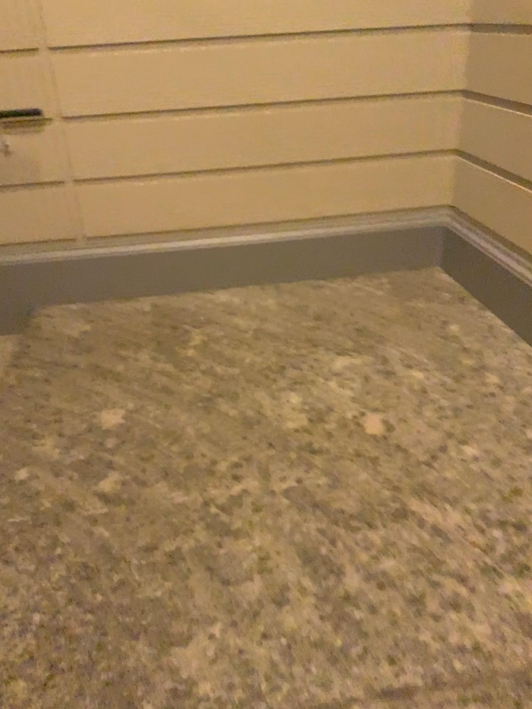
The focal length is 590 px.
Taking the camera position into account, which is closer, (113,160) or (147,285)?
(113,160)

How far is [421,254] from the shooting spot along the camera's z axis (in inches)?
135

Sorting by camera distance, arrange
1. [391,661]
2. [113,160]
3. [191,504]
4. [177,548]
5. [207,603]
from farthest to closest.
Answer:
[113,160], [191,504], [177,548], [207,603], [391,661]

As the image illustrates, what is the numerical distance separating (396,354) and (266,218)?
1163 millimetres

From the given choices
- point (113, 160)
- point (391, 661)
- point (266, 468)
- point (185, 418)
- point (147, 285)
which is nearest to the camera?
point (391, 661)

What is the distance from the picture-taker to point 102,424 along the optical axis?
2.25 m

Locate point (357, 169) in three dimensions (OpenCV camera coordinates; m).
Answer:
(0.51, -0.98, 3.25)

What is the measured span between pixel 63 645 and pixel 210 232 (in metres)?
2.29

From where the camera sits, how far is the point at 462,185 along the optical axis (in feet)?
10.3

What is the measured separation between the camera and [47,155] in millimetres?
2967

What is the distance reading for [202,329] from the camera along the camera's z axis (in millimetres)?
2895

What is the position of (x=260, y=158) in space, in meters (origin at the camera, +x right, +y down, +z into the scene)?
(-0.02, -1.00, 3.14)

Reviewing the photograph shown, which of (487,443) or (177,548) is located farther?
(487,443)

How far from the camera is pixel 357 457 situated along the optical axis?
2021 millimetres

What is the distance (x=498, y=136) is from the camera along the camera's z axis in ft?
8.88

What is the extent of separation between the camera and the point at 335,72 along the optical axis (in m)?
3.01

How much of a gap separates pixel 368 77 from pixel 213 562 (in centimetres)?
251

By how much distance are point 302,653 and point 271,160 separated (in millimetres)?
2455

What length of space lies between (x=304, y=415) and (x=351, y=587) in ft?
2.55

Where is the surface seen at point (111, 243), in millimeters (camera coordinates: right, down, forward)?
(-832, -557, 3205)

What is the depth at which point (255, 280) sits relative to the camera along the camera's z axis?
3.37 metres

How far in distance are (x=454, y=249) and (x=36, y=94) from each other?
2.26m

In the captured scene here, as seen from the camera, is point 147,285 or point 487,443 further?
point 147,285
